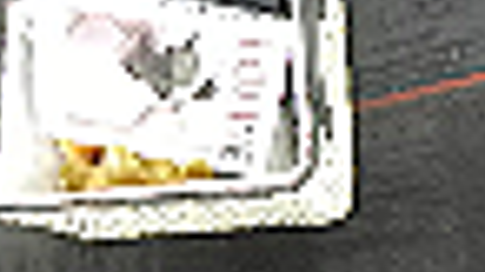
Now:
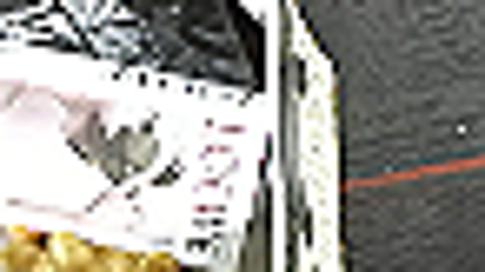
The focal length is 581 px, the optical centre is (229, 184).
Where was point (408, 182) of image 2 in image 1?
[409, 100]
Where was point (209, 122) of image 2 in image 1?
[241, 41]
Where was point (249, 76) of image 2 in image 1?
[274, 1]
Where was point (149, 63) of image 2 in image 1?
out of view
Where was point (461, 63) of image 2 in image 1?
out of view
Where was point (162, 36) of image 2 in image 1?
out of view
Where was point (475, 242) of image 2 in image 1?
[466, 146]
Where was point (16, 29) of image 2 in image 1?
out of view
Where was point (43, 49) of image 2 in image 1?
out of view
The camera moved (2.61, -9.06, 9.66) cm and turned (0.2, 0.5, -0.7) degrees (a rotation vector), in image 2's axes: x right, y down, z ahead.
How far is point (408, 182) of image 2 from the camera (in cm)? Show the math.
Match in image 1: (409, 100)
Lens distortion: small
Without the rotation = (409, 100) rotated by (-0.2, -0.5, 0.7) degrees = (404, 104)
Shift in y = 104 - 182 = -78 px
Pixels from centre = 104 - 184 = -80 px
Depth = (focal length · move down - pixels from centre · move ahead) / shift = (581 · (-9.06) - (-80) · 9.66) / (-78) = (-5263.86 - (-772.8)) / (-78) = -4491.06 / (-78) = 57.6 cm
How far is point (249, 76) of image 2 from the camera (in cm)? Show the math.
Match in image 1: (274, 1)
Lens distortion: small
Without the rotation = (274, 1) rotated by (-0.2, -0.5, 0.7) degrees = (271, 4)
Shift in y = 4 - 76 = -72 px
Pixels from centre = 4 - 184 = -180 px
Depth = (focal length · move down - pixels from centre · move ahead) / shift = (581 · (-9.06) - (-180) · 9.66) / (-72) = (-5263.86 - (-1738.8)) / (-72) = -3525.06 / (-72) = 49.0 cm
